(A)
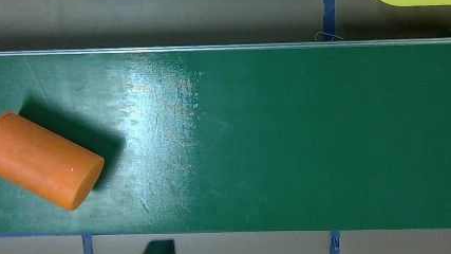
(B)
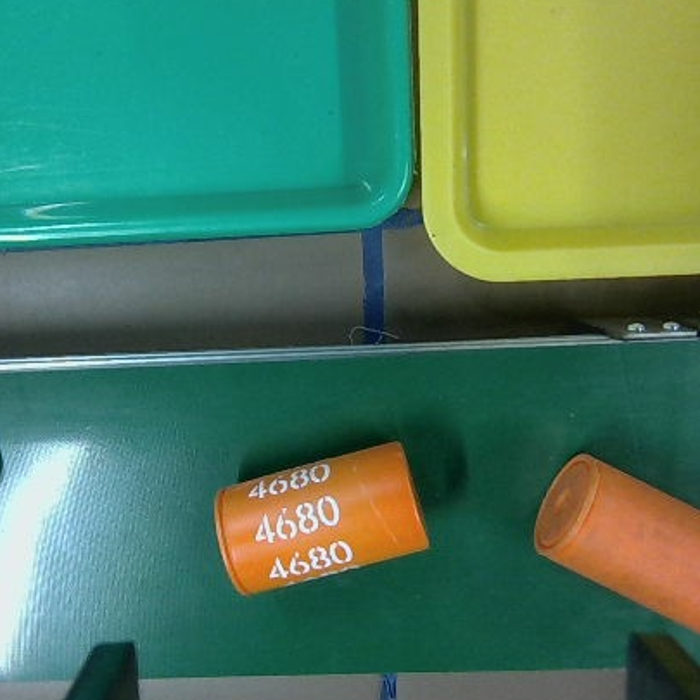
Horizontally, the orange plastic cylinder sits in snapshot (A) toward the left.
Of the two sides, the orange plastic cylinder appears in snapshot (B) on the right.
